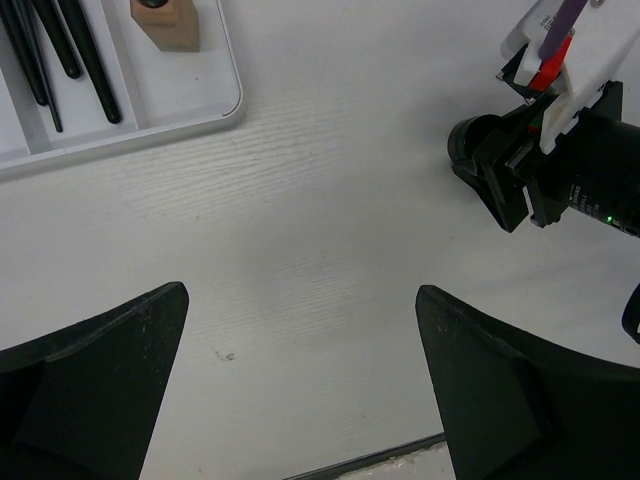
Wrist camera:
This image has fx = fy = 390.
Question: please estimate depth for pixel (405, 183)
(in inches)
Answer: 13.8 inches.

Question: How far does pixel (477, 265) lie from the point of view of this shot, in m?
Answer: Maybe 0.368 metres.

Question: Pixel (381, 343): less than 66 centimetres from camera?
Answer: yes

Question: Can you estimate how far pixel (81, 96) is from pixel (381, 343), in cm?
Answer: approx 33.2 centimetres

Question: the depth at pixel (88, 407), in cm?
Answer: The depth is 8.7 centimetres.

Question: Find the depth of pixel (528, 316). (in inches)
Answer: The camera is 15.0 inches from pixel (528, 316).

